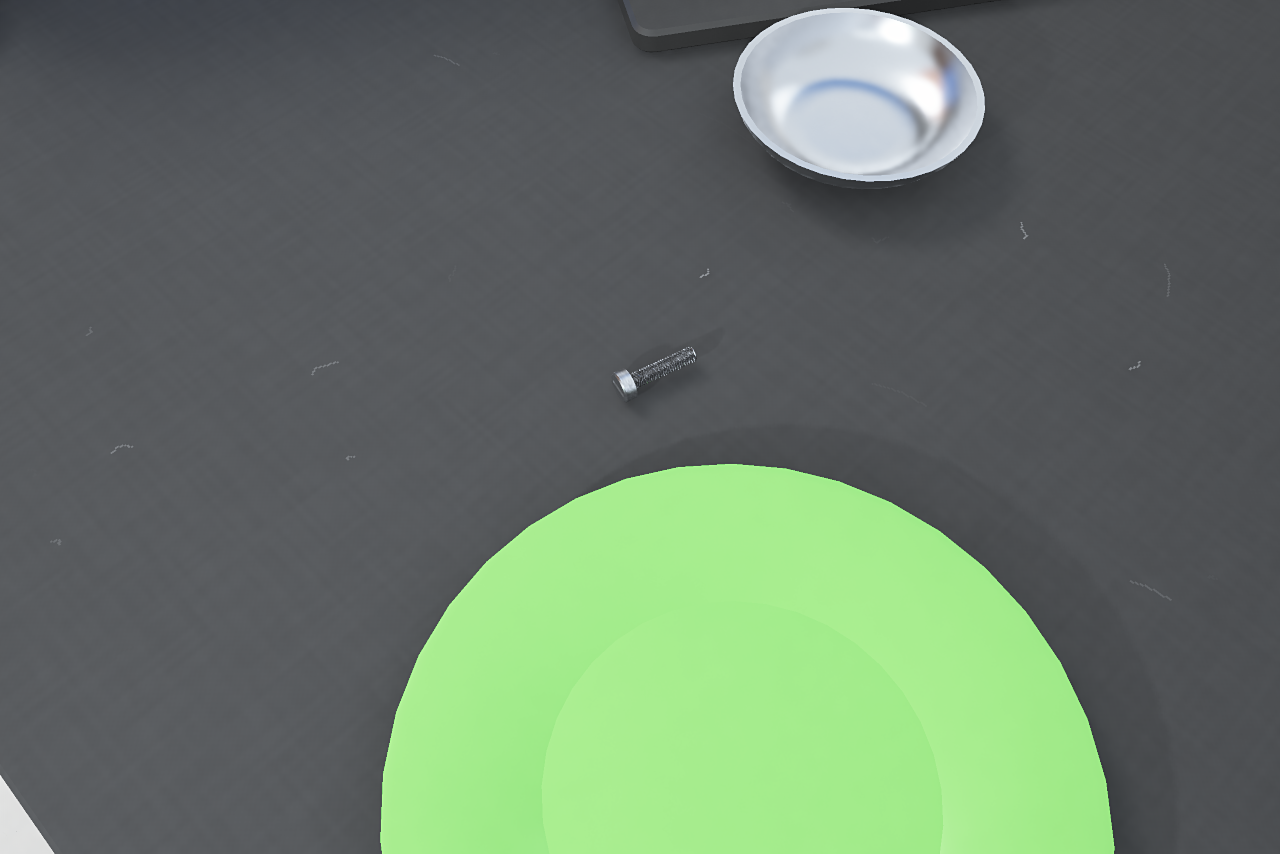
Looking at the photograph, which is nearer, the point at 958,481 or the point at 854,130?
the point at 958,481

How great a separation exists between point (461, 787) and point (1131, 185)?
350mm

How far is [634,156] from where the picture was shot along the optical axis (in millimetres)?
454

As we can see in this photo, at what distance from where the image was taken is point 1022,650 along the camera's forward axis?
32.9 centimetres

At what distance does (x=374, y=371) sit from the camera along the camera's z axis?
1.299ft

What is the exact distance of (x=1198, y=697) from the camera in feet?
1.107

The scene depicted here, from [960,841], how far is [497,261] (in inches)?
10.14

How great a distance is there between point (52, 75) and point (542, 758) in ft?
1.206

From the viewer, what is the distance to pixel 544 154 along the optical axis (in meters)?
0.454

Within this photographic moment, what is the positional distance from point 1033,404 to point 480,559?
20.1 centimetres

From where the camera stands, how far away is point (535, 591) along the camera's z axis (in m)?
0.339

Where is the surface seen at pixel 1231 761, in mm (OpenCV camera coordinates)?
(175, 99, 327)

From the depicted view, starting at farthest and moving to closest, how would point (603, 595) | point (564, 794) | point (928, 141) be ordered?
1. point (928, 141)
2. point (603, 595)
3. point (564, 794)

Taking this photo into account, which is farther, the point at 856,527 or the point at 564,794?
the point at 856,527

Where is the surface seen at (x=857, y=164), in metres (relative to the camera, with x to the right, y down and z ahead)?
(0.088, -0.107, 0.448)

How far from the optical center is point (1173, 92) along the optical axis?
1.573ft

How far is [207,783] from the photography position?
0.319 metres
